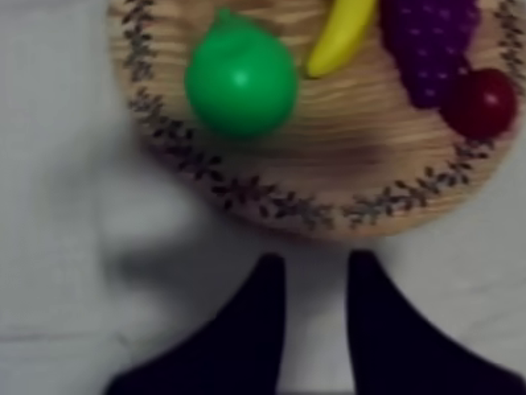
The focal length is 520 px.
- How wide is the pear seen at <241, 82> where the fingers would close on it?
- 6.5 cm
- depth from camera for the pear seen at <241, 82>
- 26.2 cm
